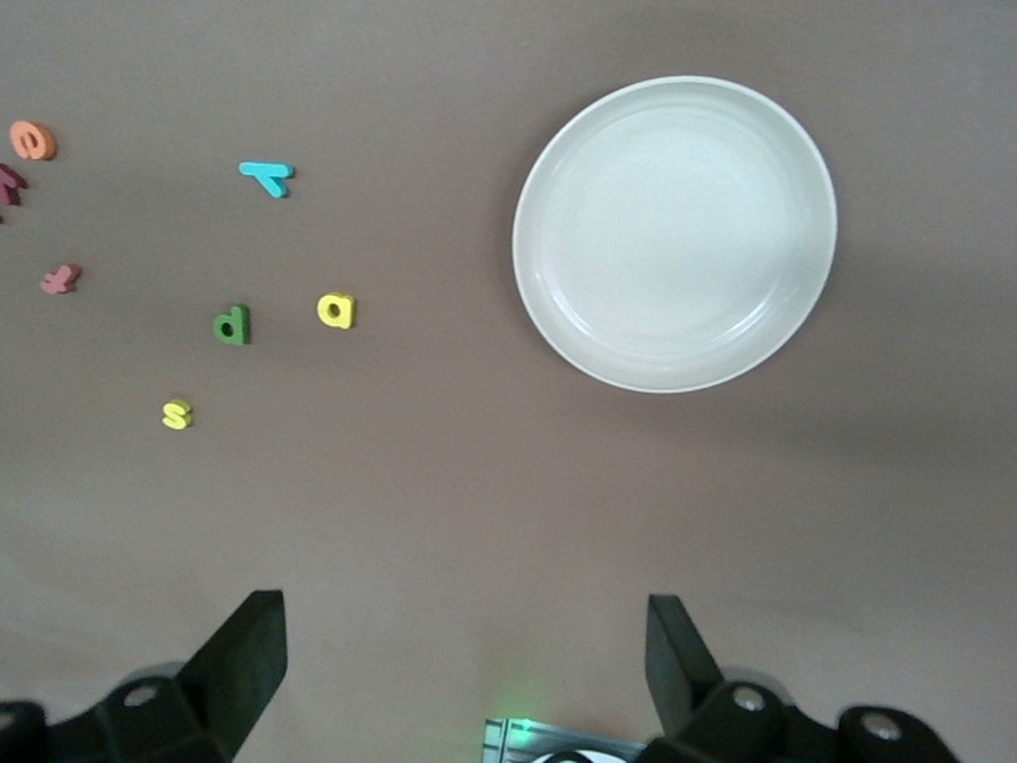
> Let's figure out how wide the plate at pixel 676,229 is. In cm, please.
Around 19.6 centimeters
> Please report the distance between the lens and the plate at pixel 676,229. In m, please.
Around 0.400 meters
